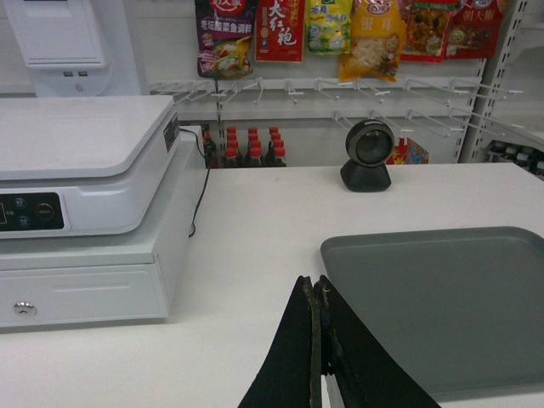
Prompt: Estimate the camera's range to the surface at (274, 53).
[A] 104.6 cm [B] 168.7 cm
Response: A

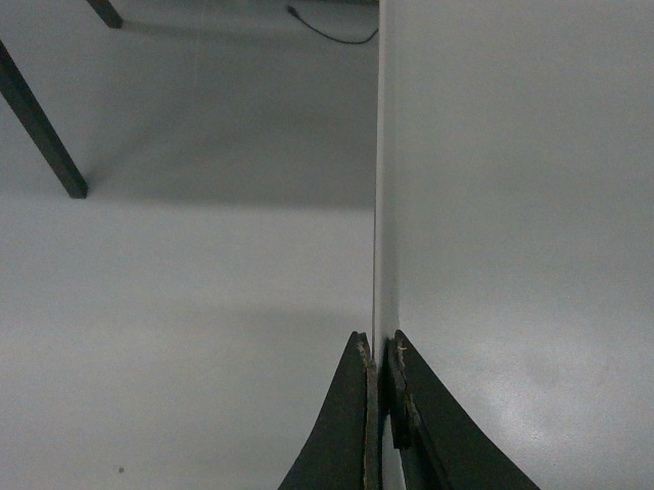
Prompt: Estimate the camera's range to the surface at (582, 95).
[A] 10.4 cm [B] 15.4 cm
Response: B

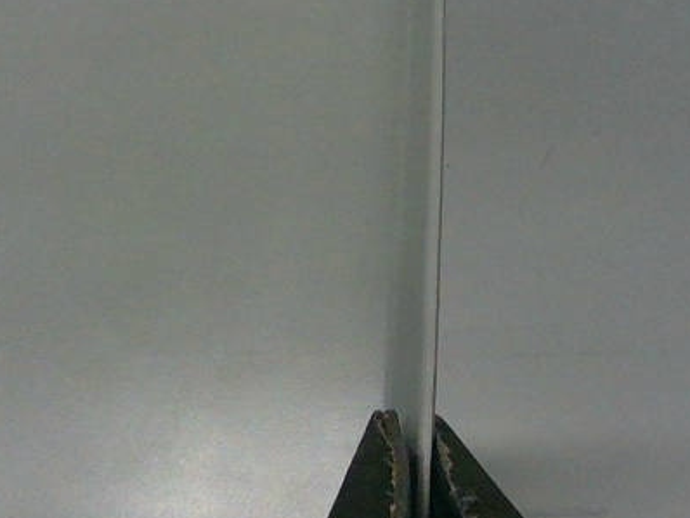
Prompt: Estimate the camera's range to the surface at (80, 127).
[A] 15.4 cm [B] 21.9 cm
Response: A

